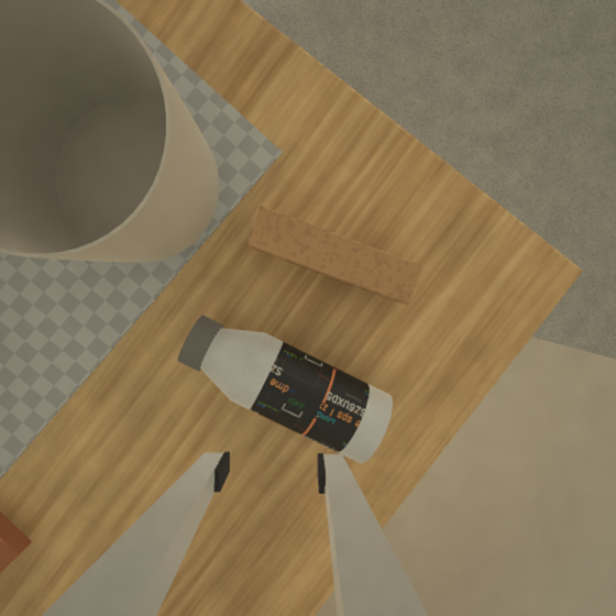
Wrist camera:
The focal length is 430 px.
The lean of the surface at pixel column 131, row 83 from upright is 1 degree.
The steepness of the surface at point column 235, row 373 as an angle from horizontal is 21 degrees.
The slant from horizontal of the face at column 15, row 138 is 89 degrees.
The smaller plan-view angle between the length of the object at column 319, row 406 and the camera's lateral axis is 27 degrees.
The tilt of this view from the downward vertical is 5 degrees.
